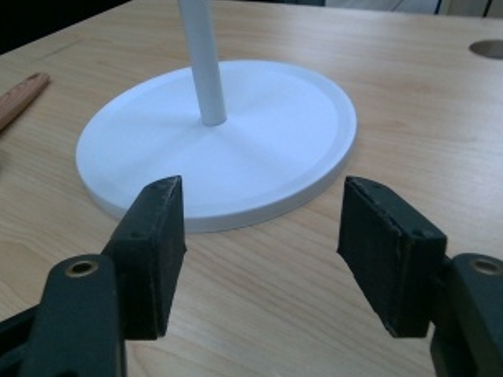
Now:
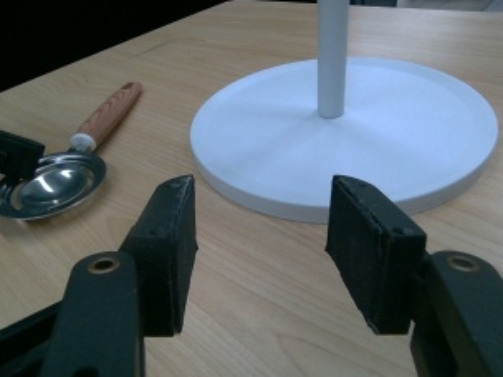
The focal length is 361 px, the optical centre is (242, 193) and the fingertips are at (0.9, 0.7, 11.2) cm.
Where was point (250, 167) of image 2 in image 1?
[130, 179]
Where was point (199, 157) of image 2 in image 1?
[81, 171]
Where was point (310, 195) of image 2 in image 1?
[190, 206]
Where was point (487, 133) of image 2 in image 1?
[346, 133]
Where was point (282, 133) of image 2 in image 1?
[166, 142]
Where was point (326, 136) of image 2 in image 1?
[207, 143]
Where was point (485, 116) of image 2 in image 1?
[348, 117]
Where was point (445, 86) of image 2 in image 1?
[320, 88]
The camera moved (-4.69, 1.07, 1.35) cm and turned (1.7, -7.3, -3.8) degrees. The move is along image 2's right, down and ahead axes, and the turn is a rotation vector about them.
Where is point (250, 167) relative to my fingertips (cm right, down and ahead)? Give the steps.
In image 1: (130, 179)
Lens distortion: small
Corrected for the turn = (130, 179) rotated by (-1.7, 7.3, 3.8) degrees = (180, 184)
Parallax in x = 180 − 250 = -70 px
Pixels from centre = 180 − 242 = -62 px
Depth = (focal length × move right − pixels from centre × move ahead) ÷ parallax = (361 × (-4.69) − (-62) × 1.35) ÷ (-70) = (-1693.09 − (-83.7)) ÷ (-70) = -1609.39 ÷ (-70) = 23.0 cm
Right of the camera = (x − centre x) × depth ÷ focal length = (250 − 242) × 23.0 ÷ 361 = 0.5 cm
Down from the camera = (y − centre y) × depth ÷ focal length = (167 − 193) × 23.0 ÷ 361 = -1.7 cm
From the fingertips = (right, down, depth) − fingertips = (0.5, -1.7, 23.0) − (0.9, 0.7, 11.2) = (-0.4, -2.4, 11.8) cm
Between the fingers? no
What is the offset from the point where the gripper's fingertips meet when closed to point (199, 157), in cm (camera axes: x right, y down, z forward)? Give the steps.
In image 1: (81, 171)
Lens distortion: small
Corrected for the turn = (81, 171) rotated by (-1.7, 7.3, 3.8) degrees = (135, 174)
Parallax in x = 135 − 199 = -64 px
Pixels from centre = 135 − 242 = -107 px
Depth = (focal length × move right − pixels from centre × move ahead) ÷ parallax = (361 × (-4.69) − (-107) × 1.35) ÷ (-64) = (-1693.09 − (-144.45)) ÷ (-64) = -1548.64 ÷ (-64) = 24.2 cm
Right of the camera = (x − centre x) × depth ÷ focal length = (199 − 242) × 24.2 ÷ 361 = -2.9 cm
Down from the camera = (y − centre y) × depth ÷ focal length = (157 − 193) × 24.2 ÷ 361 = -2.4 cm
From the fingertips = (right, down, depth) − fingertips = (-2.9, -2.4, 24.2) − (0.9, 0.7, 11.2) = (-3.8, -3.1, 13.0) cm
Between the fingers? no
